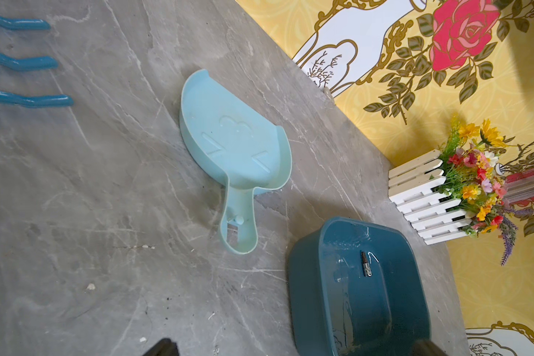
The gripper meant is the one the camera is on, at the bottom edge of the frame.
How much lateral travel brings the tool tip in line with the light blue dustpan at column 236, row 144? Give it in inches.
left: 2.6 inches
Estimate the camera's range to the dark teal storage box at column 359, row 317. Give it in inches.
about 14.5 inches
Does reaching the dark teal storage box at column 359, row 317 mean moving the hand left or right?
right
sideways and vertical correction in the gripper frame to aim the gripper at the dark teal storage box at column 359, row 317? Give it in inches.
right: 4.0 inches, then down: 8.1 inches
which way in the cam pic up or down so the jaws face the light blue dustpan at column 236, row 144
up
